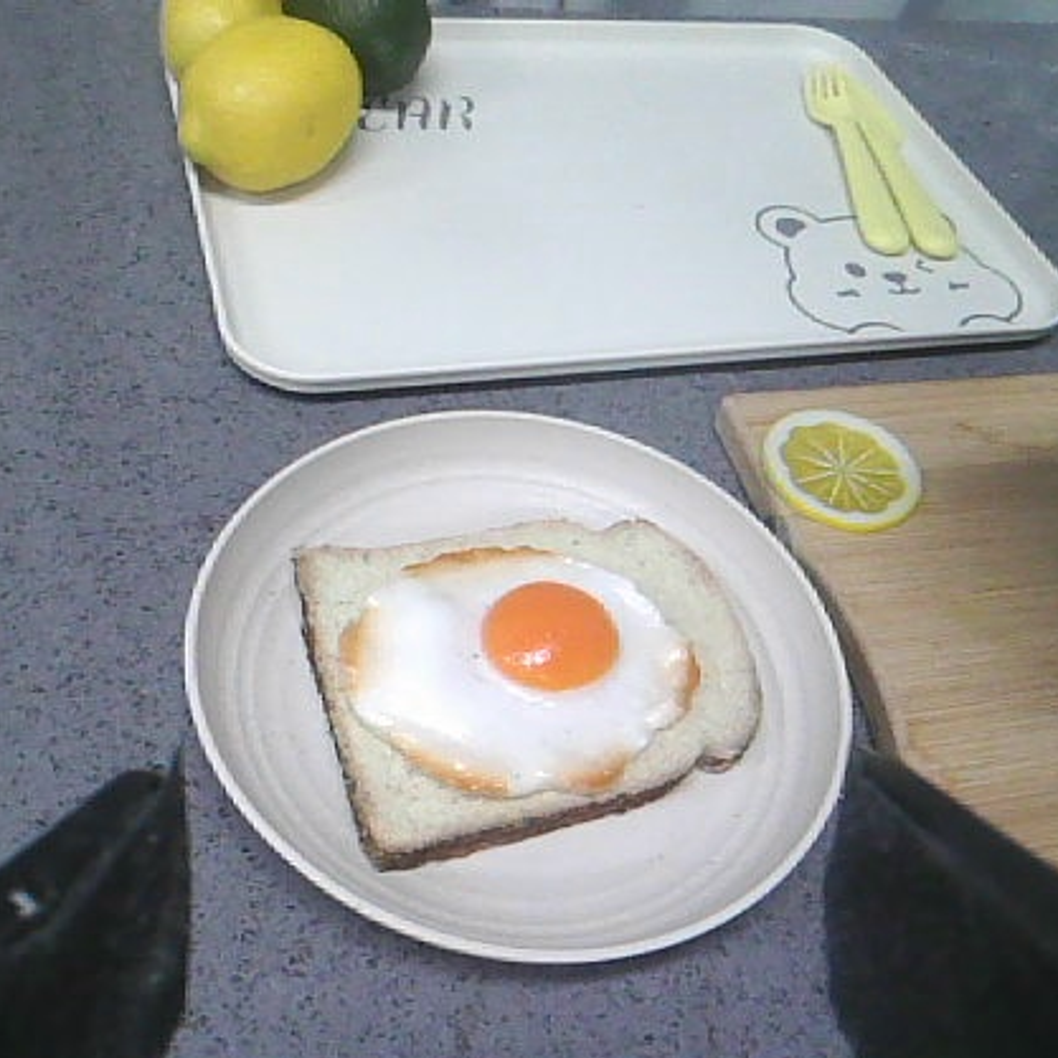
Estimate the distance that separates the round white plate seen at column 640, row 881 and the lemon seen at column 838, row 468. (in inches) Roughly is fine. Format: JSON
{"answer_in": 7}

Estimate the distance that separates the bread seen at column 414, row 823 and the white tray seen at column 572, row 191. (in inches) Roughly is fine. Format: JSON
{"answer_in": 14}

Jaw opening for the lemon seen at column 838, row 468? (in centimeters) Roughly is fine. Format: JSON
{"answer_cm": 6}

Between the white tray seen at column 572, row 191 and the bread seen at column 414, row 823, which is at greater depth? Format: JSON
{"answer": "white tray"}

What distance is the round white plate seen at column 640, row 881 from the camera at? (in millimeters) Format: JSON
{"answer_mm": 351}

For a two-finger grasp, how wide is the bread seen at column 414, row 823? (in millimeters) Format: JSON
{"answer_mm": 135}

